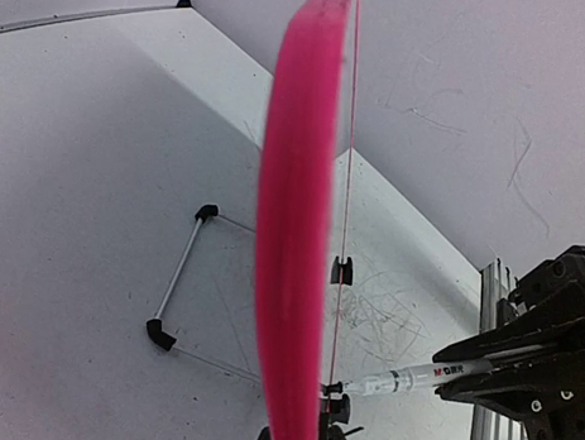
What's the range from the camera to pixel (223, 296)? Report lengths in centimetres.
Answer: Approx. 35.7cm
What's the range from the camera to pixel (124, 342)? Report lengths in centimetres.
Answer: Approx. 27.8cm
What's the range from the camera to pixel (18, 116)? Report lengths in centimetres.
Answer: Approx. 33.4cm
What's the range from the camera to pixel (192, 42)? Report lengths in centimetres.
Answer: Approx. 61.8cm
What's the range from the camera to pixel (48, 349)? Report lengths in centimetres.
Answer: Approx. 24.1cm
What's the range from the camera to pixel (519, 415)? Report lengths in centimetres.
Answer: Approx. 18.5cm
